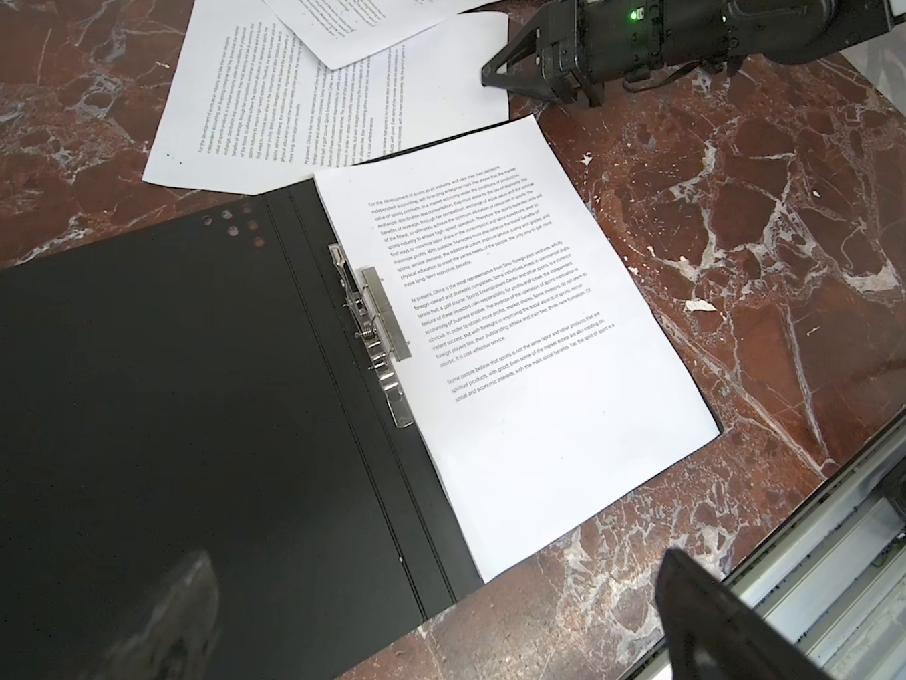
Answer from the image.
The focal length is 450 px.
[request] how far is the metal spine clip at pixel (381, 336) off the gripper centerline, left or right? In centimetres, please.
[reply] left: 3.5 centimetres
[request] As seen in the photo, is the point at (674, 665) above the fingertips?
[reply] no
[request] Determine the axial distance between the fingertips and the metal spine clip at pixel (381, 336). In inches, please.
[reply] 8.9 inches
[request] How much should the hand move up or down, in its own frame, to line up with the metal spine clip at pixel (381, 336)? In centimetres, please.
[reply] down: 6.8 centimetres
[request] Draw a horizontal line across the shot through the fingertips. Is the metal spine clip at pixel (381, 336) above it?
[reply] yes
